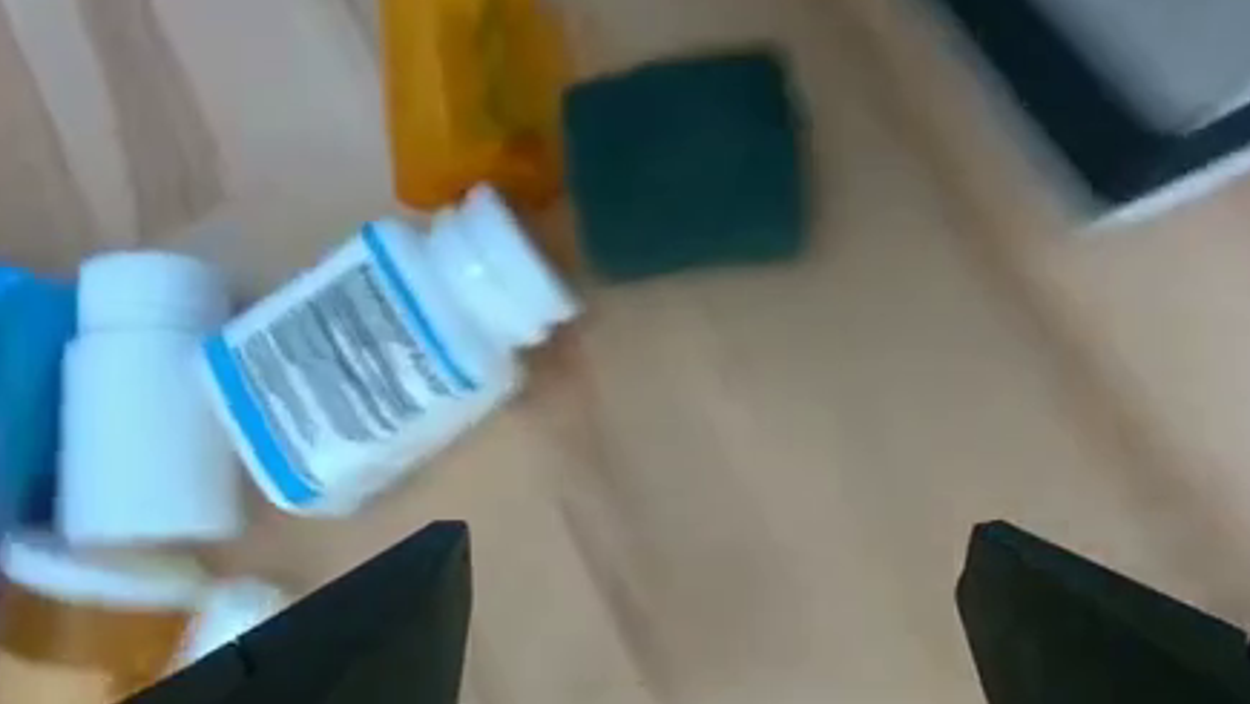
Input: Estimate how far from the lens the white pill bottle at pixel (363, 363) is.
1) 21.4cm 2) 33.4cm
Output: 1
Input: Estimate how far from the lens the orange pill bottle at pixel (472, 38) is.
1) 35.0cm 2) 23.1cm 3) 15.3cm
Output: 2
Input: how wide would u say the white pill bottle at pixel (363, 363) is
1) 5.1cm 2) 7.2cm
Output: 1
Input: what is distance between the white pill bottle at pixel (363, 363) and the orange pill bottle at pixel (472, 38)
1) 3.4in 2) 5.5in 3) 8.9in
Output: 1
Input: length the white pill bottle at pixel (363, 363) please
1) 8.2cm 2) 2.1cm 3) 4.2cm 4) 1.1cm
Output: 1
